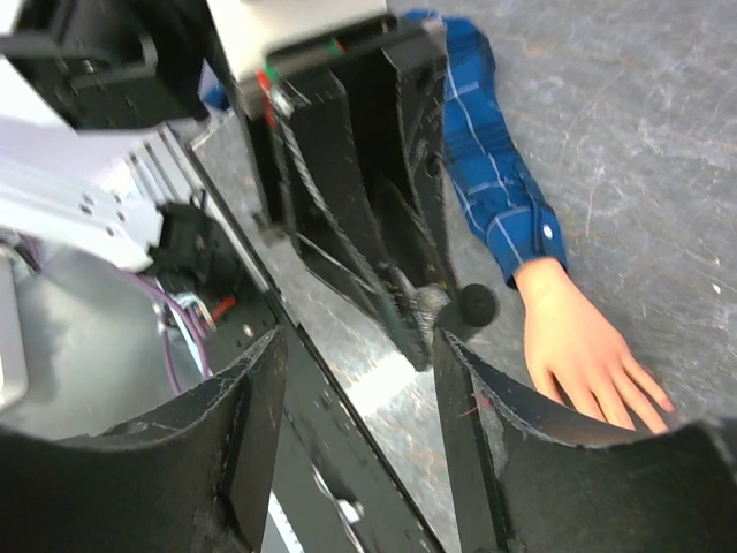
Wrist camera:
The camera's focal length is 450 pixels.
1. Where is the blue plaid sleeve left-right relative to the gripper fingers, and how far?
14.6 cm right
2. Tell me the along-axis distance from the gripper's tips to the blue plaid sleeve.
27.1 cm
